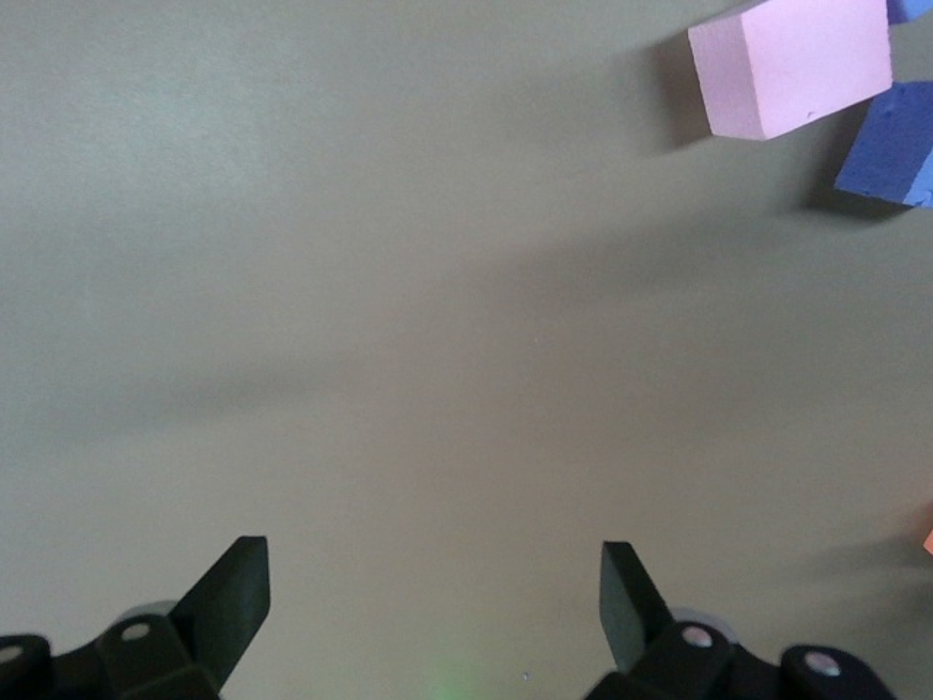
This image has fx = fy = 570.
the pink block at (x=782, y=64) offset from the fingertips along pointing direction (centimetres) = 12.0
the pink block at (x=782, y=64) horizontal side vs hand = right
